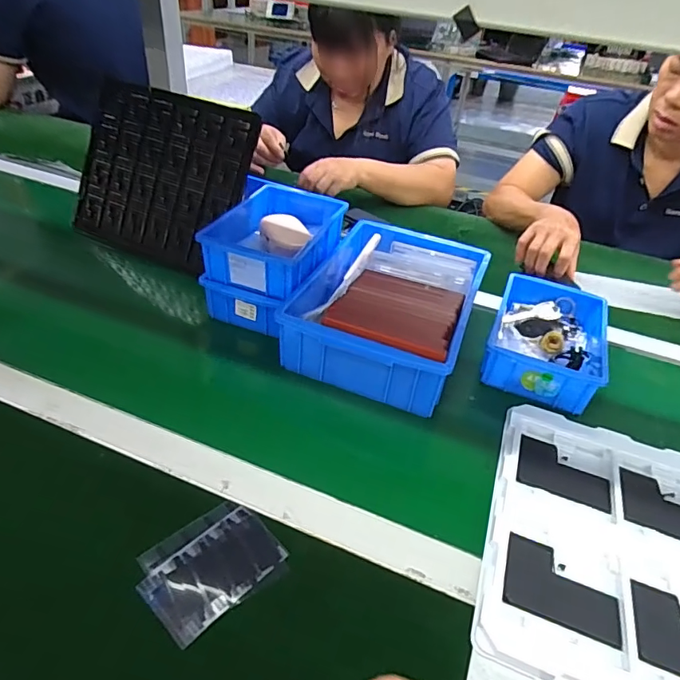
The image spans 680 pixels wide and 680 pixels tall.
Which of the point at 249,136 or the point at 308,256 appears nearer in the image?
the point at 308,256

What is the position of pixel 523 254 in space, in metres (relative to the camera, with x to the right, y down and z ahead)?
(0.297, -0.139, 0.780)

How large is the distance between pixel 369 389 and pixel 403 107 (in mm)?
752

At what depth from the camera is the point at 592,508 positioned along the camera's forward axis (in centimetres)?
46.7

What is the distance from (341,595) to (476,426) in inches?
10.99

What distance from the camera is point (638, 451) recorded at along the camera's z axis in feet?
1.71

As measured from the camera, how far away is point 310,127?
3.662 feet

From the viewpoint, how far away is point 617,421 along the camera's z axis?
1.894ft

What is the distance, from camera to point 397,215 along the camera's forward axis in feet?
3.18

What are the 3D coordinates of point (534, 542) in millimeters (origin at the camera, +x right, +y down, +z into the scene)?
(173, 180, 430)

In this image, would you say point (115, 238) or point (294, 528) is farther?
point (115, 238)

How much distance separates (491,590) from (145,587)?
27.2 centimetres

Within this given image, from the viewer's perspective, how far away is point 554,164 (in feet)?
3.20

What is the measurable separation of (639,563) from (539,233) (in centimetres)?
50.2

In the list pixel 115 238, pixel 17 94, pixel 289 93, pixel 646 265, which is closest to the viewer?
pixel 115 238

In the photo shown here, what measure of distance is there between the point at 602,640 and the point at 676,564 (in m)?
0.12

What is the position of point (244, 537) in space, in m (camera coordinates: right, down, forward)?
(-0.082, 0.169, 0.413)

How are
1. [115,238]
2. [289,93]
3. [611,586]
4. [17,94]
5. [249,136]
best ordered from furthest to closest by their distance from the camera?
[17,94] → [289,93] → [115,238] → [249,136] → [611,586]

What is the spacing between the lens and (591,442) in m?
0.53

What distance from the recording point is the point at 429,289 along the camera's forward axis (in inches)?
24.21

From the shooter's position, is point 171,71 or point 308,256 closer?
point 308,256

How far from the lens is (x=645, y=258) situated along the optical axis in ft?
3.11

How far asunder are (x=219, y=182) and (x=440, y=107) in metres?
0.58
